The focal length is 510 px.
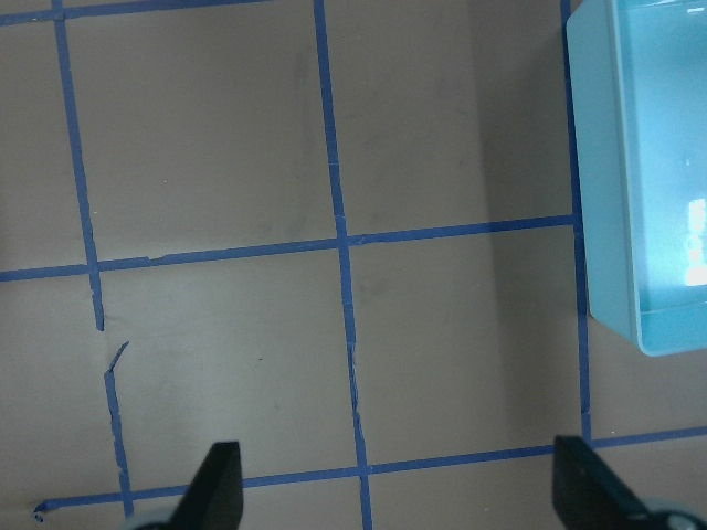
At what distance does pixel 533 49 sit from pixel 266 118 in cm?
26.8

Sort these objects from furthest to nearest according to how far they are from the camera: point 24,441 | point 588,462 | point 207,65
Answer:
point 24,441 > point 207,65 > point 588,462

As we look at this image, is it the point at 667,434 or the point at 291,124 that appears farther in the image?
the point at 667,434

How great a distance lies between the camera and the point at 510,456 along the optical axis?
1.789 ft

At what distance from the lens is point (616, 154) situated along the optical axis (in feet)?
1.414

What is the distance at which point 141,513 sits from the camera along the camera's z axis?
21.14 inches

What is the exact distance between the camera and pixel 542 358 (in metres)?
0.535

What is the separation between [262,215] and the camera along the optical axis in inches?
20.02

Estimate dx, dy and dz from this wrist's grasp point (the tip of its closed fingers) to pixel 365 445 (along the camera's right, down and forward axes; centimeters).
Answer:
(-0.2, 13.1, 37.8)

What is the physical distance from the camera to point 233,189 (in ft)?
1.656

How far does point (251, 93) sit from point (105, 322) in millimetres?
270

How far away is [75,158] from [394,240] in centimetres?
32.1

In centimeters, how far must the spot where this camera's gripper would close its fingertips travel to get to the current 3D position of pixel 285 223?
37.3

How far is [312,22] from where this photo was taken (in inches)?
19.31

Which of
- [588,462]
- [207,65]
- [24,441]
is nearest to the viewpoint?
[588,462]

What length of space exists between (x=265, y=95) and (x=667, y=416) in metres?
0.535

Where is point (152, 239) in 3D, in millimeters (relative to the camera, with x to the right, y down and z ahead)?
(-200, -26, 507)

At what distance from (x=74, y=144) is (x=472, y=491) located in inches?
21.13

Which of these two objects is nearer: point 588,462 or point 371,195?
point 588,462

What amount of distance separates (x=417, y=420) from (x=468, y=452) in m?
0.066

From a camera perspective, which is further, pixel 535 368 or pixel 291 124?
pixel 535 368

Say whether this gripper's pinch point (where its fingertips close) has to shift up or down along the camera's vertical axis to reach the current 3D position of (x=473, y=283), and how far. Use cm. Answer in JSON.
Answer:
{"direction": "up", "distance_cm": 3.9}

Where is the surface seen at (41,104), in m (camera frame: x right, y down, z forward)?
(-0.301, -0.154, 0.489)

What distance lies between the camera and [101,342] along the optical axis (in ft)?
1.694

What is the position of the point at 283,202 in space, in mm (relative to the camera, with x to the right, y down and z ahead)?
(-72, -62, 508)

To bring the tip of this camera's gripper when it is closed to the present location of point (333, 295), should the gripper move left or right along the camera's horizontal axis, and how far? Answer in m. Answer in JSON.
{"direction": "left", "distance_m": 0.035}

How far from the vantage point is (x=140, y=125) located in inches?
19.49
